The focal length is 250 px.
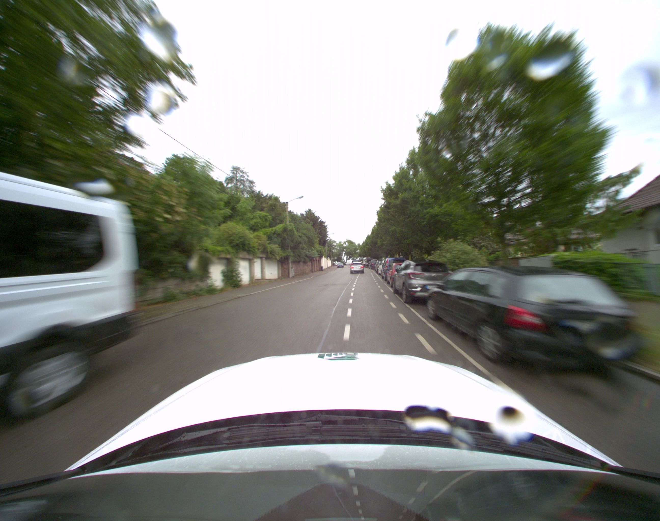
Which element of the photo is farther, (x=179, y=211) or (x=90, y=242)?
(x=179, y=211)

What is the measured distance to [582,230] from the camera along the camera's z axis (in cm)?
1220

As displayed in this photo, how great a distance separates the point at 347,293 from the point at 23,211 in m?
9.90

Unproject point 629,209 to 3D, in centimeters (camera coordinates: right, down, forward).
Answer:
(1522, -253, 1275)

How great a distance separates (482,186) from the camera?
6417mm

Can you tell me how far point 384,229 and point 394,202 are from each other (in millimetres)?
8360

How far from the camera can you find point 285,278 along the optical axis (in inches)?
1056

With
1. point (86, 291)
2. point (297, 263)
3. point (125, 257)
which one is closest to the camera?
point (86, 291)

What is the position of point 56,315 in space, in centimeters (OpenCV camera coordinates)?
(-301, 60, 267)

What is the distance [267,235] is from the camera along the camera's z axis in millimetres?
27365

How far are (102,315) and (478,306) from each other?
5511mm

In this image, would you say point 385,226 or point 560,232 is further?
point 385,226

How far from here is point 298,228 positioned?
31.9 metres

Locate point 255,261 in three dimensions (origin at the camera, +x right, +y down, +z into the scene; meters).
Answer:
(-6.54, 0.19, 20.43)

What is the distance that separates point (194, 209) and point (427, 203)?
37.9 ft

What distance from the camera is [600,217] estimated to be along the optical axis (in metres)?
11.2

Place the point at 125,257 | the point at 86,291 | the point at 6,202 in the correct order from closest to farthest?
the point at 6,202
the point at 86,291
the point at 125,257

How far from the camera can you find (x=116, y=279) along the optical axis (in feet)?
11.2

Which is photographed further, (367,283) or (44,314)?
(367,283)

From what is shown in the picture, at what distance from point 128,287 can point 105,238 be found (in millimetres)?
739

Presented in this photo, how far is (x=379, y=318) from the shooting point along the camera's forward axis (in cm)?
656

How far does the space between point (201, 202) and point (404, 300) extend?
862 centimetres

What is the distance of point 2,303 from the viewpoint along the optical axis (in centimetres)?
226
